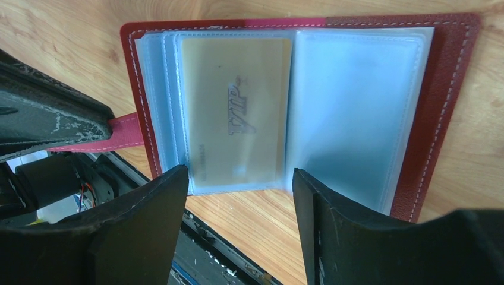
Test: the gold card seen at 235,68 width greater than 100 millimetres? No
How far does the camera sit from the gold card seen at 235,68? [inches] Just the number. 4.9
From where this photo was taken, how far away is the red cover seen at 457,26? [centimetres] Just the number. 9.5
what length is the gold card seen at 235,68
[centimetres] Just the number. 8.1
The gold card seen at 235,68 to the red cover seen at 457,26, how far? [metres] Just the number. 0.090
